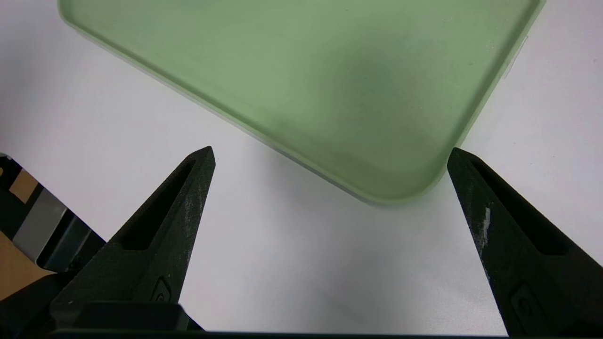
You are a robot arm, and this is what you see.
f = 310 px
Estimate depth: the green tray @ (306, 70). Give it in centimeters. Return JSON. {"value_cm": 22.5}
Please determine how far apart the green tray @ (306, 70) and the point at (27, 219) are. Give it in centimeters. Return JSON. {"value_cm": 45.1}
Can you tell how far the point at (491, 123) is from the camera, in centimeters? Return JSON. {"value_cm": 19.0}
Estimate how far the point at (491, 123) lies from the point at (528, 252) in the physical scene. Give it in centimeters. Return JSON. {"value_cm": 14.4}
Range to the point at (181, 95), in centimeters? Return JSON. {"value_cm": 25.4}
